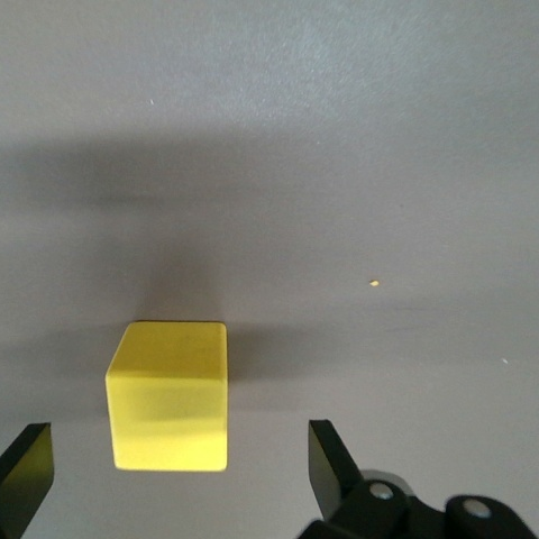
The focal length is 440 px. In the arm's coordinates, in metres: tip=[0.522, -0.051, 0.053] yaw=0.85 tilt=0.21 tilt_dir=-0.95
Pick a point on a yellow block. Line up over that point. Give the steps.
Yellow block: pixel (167, 370)
Spot straight below the gripper: (184, 401)
Gap right in the image ≈ -0.008 m
Gap up in the image ≈ 0.012 m
Image right, in the arm's axes = (cos(yaw), sin(yaw)) = (cos(0.85), sin(0.85)) = (0.660, 0.751)
Image up, in the arm's axes = (-sin(yaw), cos(yaw)) = (-0.751, 0.660)
Move = gap right × image right + gap up × image up = -0.008 × (0.660, 0.751) + 0.012 × (-0.751, 0.660) = (-0.014, 0.002) m
New position = tip + move = (0.522, -0.051) + (-0.014, 0.002) = (0.508, -0.049) m
Distance to move = √((-0.014)² + 0.002²) = 0.014 m
Lined up already (within 0.02 m)? 0.014 < 0.02, so yes
